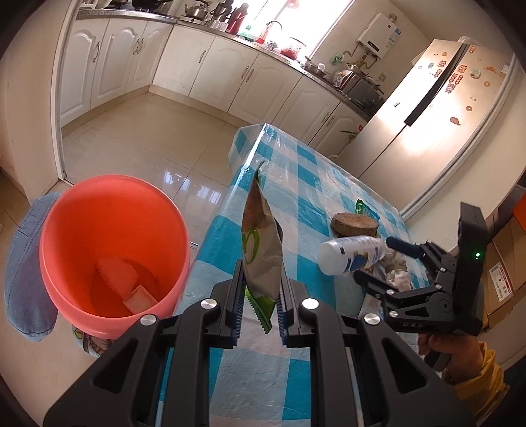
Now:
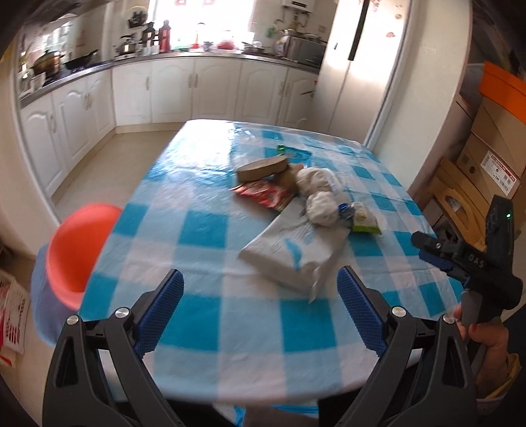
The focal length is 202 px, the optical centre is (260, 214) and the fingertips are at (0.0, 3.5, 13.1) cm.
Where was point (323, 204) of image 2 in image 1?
[405, 284]
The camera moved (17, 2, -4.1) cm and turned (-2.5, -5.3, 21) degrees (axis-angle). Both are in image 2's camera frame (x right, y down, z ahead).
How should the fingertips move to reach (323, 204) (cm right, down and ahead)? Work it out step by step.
Match in image 1: (405, 284)
Lens distortion: too large to triangulate
Depth by eye ≈ 25.0 cm
Right of the camera ≈ 8.1 cm
Down from the camera ≈ -1.4 cm
Offset = (right, down, depth) - fingertips = (8.1, -1.4, 25.0) - (0.0, 3.5, 13.1) = (8.1, -4.9, 11.9) cm
Is that point where the fingertips would close? no
